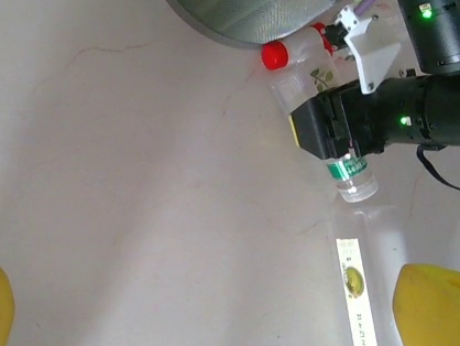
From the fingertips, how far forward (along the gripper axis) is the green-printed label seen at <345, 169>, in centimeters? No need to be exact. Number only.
28

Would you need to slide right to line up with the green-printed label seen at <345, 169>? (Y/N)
Y

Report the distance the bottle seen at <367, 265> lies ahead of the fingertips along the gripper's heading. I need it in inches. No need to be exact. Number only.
11

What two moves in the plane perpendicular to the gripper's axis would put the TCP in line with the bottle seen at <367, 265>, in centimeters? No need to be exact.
right: 18; down: 25

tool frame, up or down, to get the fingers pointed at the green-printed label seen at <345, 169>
down

